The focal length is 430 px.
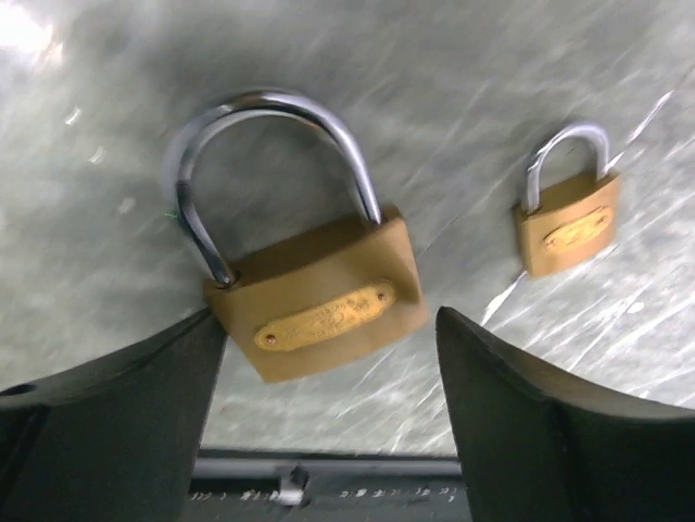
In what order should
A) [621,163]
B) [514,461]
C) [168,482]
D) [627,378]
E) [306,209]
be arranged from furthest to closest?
[627,378] > [621,163] > [306,209] > [168,482] > [514,461]

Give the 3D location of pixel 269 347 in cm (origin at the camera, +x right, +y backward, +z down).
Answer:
(-2.5, -14.0, 2.8)

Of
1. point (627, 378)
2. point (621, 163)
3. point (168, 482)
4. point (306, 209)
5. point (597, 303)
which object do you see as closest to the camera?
point (168, 482)

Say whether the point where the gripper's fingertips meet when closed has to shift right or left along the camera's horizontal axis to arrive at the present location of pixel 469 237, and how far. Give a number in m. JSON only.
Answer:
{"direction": "right", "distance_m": 0.052}

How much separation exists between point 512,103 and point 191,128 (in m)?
0.095

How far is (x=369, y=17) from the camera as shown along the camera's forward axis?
0.348 feet

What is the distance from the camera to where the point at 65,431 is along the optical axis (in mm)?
65

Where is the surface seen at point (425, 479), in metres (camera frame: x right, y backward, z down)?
(0.053, -0.285, 0.145)

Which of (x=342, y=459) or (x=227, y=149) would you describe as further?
(x=342, y=459)

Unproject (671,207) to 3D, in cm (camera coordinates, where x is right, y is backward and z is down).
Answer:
(13.7, -17.7, -2.4)

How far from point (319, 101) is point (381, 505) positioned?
26.5 cm

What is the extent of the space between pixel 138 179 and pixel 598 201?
15.0 centimetres

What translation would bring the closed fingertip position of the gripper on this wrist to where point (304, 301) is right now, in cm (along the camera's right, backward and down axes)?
(-0.7, 1.7, -0.6)

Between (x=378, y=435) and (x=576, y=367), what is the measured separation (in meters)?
0.118

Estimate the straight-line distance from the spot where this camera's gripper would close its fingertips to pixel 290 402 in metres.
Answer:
0.067

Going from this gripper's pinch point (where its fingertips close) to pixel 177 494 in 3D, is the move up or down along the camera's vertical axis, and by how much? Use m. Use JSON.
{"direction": "down", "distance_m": 0.042}

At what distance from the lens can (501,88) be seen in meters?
0.126

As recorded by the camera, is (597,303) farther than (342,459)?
No

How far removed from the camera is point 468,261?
0.167 m

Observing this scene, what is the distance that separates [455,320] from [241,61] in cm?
9.1

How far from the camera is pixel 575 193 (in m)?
0.148

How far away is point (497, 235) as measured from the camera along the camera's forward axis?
16.2cm

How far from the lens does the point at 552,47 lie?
12.2 centimetres

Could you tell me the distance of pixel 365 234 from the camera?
12.7 centimetres

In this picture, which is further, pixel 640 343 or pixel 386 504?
pixel 386 504

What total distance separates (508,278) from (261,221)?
0.352 ft

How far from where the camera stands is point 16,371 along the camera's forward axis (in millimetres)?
146
